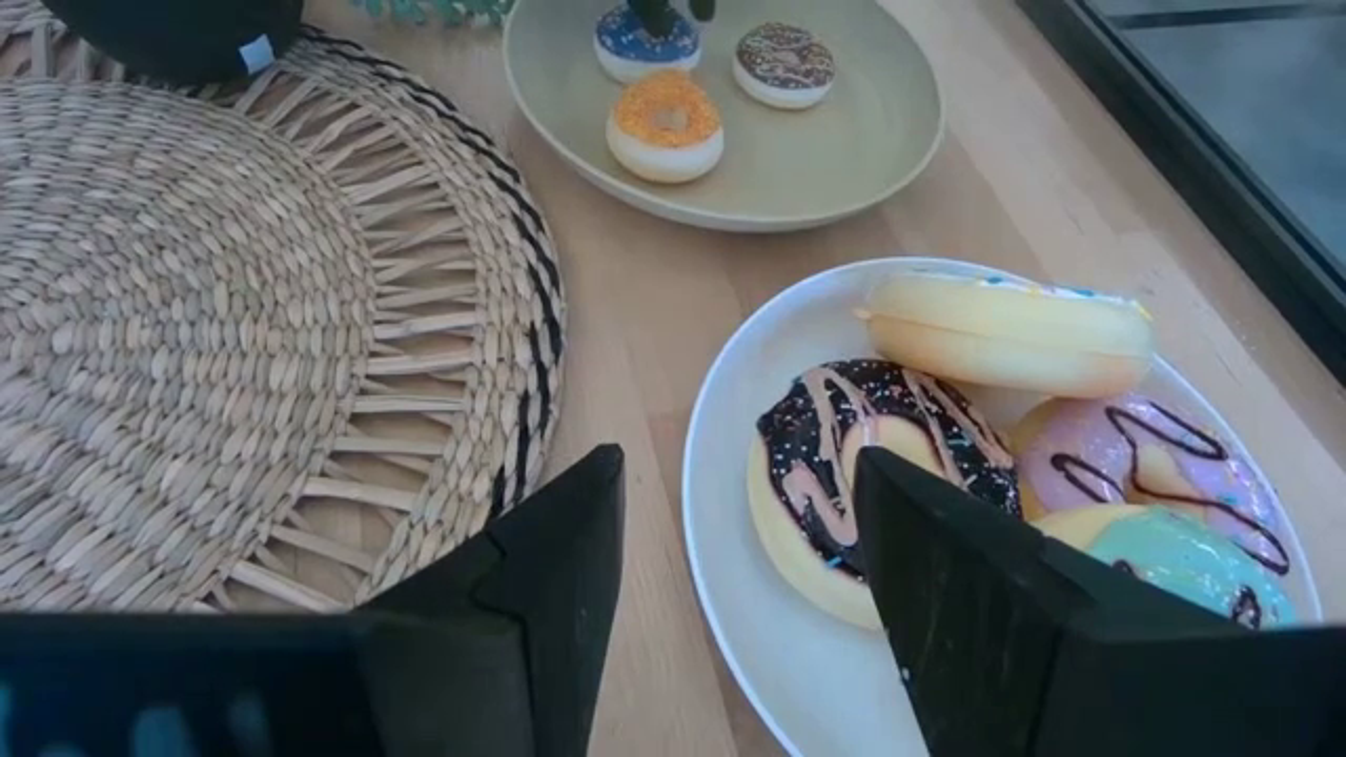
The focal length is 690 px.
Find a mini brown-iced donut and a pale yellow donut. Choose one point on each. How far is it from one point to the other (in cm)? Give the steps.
Mini brown-iced donut: pixel (863, 402), depth ≈ 20.9 cm
Pale yellow donut: pixel (993, 333), depth ≈ 18.9 cm
Difference in the image plane ≈ 3.7 cm
Depth difference = 20.9 − 18.9 = 2.0 cm
Straight-line distance = √(difference in the image plane² + depth difference²) = √(3.7² + 2.0²) = 4.2 cm
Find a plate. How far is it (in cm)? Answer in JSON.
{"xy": [814, 671], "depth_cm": 18.8}
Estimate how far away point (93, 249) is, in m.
0.23
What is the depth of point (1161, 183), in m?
0.33
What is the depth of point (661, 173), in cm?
27.7
